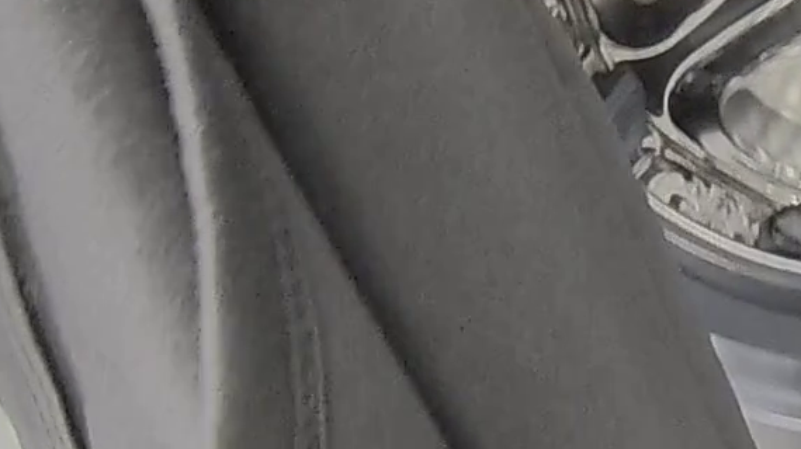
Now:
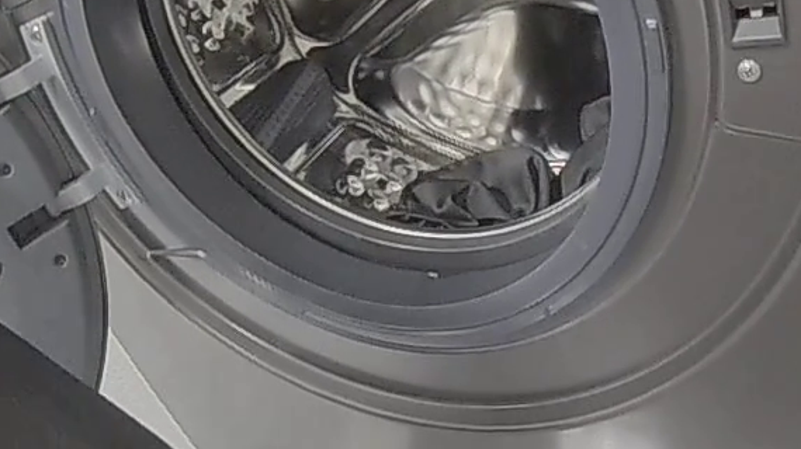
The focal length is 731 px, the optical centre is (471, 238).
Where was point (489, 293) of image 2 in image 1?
out of view
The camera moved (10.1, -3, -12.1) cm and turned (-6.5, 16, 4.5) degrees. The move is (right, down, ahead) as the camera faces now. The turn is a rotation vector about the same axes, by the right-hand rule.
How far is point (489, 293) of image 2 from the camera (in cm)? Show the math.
Same point in image 1: out of view, so can't triangulate
Depth by eye ≈ 38.8 cm
